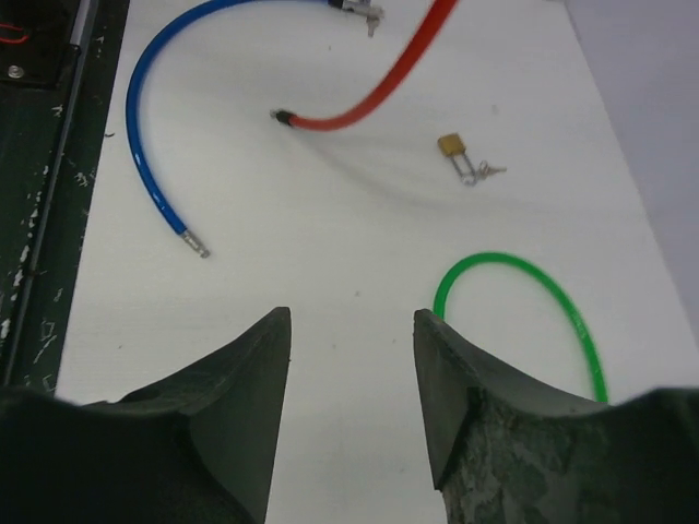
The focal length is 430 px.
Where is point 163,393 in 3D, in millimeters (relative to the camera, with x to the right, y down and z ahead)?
(-34, 23, 77)

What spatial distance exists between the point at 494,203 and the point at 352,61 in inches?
10.76

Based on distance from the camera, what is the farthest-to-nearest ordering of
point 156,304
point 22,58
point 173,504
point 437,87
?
point 437,87 > point 22,58 > point 156,304 > point 173,504

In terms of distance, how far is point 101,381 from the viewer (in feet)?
1.18

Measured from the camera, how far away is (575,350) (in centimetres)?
47.9

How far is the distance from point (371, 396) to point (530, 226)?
29.9 cm

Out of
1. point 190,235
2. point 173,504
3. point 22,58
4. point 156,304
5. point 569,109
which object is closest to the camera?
point 173,504

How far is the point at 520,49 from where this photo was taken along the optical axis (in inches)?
26.86

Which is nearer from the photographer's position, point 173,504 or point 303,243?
point 173,504

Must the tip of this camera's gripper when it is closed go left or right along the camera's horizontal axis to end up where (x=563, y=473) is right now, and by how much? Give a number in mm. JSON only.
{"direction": "right", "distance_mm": 25}

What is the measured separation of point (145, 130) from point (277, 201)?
6.52 inches

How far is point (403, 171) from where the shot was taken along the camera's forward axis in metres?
0.53

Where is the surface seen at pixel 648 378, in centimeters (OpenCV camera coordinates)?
(33.9, 12.8, 48.6)

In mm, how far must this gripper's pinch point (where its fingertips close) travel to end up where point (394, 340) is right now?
295

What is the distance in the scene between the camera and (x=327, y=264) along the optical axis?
1.483 ft

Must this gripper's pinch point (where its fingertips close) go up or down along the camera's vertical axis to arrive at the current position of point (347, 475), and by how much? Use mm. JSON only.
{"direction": "down", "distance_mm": 165}

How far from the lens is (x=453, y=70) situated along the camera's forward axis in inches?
24.59

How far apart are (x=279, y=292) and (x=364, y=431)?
0.16m

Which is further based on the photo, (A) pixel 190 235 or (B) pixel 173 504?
(A) pixel 190 235

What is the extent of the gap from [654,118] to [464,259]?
0.37 meters

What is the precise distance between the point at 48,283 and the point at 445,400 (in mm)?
417

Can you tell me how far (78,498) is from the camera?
0.136 feet

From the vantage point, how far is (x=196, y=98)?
1.637ft

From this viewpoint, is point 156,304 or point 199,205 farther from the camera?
point 199,205

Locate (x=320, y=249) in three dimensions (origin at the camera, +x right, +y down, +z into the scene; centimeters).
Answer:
(-3.5, -1.9, 45.8)

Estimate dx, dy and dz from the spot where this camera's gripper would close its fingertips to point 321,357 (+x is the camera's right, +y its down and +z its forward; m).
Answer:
(-0.030, 0.069, 0.263)

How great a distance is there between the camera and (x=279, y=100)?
1.726 ft
